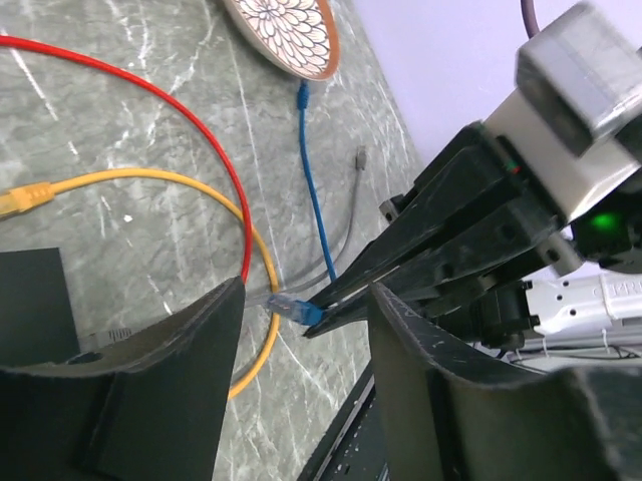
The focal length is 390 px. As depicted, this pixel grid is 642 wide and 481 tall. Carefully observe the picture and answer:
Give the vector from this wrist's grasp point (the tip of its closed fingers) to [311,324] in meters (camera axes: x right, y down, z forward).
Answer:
(0.002, 0.021, 0.039)

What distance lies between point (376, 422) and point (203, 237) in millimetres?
284

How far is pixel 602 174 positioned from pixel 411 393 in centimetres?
13.0

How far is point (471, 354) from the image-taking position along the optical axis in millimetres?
81

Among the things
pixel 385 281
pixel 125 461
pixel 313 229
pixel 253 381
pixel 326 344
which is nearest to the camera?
pixel 125 461

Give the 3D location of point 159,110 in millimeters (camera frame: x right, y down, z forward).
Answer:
(-131, -109, 320)

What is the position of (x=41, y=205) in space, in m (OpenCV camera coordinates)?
(-0.169, -0.023, 0.237)

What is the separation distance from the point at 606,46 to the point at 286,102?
378 millimetres

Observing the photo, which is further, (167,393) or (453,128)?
(453,128)

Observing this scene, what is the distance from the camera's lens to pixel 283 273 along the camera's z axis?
383 mm

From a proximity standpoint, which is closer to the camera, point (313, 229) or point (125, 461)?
point (125, 461)

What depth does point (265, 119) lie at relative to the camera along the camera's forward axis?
42.3cm

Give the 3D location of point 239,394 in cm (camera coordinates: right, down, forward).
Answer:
(-6.4, 12.0, 31.0)

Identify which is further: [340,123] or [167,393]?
[340,123]

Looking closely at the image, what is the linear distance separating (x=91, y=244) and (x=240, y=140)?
0.180 metres

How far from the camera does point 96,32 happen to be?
0.966 feet

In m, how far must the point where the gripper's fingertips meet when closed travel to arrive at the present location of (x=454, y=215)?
0.079

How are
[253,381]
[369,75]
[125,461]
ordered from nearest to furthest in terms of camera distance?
[125,461] → [253,381] → [369,75]

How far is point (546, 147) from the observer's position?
0.162 meters

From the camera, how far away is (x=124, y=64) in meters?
0.306

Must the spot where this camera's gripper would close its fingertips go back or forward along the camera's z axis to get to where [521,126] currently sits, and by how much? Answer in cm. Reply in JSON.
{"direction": "forward", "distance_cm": 1.8}

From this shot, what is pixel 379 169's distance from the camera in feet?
1.983

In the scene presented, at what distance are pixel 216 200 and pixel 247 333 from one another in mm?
117

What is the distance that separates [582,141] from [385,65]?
0.690 m

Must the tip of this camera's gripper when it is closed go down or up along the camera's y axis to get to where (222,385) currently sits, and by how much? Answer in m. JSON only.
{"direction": "down", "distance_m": 0.026}

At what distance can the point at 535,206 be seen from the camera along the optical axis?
0.535 ft

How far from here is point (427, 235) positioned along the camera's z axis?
185mm
